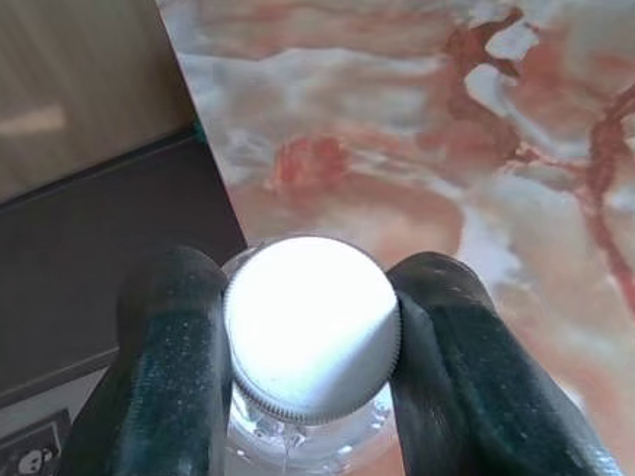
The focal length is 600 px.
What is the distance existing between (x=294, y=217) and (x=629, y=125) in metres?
0.160

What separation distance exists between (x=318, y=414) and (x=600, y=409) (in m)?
0.174

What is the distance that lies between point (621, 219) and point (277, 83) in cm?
18.1

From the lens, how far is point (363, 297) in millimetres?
89

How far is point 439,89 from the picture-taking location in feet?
1.017

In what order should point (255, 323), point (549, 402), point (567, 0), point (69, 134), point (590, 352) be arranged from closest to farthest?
point (549, 402)
point (255, 323)
point (590, 352)
point (567, 0)
point (69, 134)

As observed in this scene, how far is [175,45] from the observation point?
355 mm

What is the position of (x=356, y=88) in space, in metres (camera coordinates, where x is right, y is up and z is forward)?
(0.020, 0.079, 0.317)

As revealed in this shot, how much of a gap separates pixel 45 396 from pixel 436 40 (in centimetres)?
94.4

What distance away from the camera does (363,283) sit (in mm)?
90

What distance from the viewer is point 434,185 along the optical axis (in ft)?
0.914

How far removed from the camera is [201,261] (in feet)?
0.315

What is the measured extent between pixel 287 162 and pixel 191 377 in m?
0.239

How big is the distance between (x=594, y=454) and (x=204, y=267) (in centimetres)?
5.9

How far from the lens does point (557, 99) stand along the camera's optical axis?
298 mm

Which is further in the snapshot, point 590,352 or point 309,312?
point 590,352

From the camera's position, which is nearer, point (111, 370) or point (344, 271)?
point (111, 370)

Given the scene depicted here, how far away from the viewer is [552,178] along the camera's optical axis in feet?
0.901

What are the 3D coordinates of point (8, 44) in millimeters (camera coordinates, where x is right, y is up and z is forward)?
(-510, 320, 935)

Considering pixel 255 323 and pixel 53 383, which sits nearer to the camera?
pixel 255 323

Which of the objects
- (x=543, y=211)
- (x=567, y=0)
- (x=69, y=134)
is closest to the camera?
(x=543, y=211)

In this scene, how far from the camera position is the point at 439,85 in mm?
311

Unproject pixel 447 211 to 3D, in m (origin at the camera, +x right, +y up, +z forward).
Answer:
(0.058, 0.012, 0.271)
